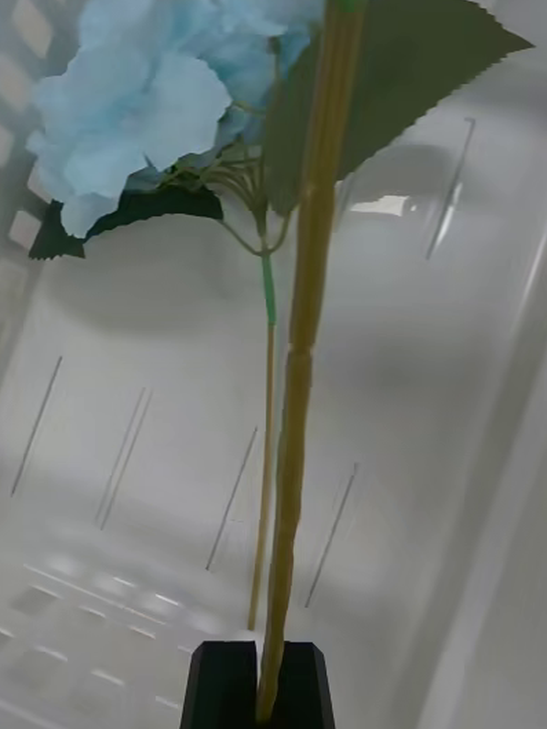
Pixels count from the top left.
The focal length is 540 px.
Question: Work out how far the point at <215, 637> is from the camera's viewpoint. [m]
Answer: approx. 0.249 m

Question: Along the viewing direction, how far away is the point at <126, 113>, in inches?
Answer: approx. 7.8 in

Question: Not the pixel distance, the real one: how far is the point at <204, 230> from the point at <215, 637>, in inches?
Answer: approx. 7.8 in

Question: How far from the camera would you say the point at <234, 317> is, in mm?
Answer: approx. 268 mm

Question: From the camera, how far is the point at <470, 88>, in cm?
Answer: approx. 27.2 cm

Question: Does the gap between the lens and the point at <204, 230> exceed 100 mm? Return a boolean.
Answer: true

